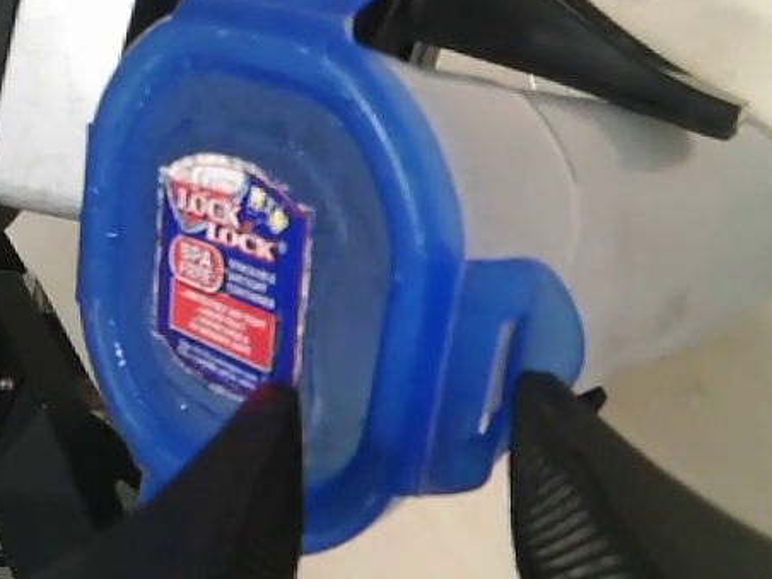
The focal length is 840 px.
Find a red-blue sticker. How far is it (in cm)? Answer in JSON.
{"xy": [233, 234], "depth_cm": 12.9}
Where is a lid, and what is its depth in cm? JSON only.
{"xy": [219, 106], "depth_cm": 12.9}
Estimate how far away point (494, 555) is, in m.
0.312
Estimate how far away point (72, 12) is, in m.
0.159
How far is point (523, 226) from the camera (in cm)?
11.7
